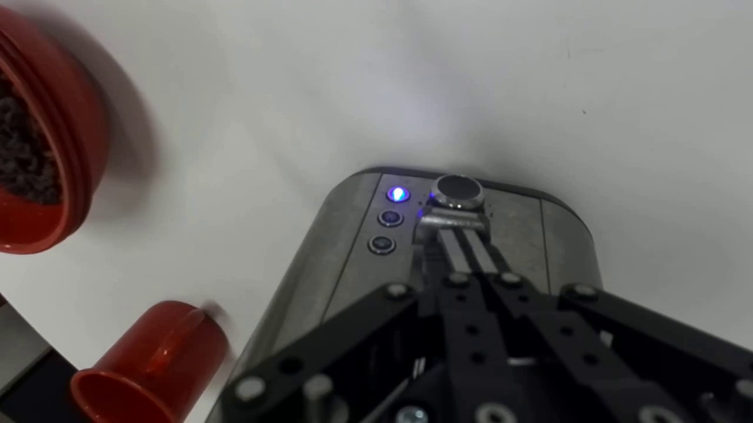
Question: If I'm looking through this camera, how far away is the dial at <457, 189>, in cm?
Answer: around 18.4cm

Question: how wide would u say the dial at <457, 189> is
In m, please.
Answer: around 0.022m

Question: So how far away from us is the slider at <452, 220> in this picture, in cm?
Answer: around 17.4cm

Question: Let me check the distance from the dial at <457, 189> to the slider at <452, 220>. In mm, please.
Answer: around 17mm

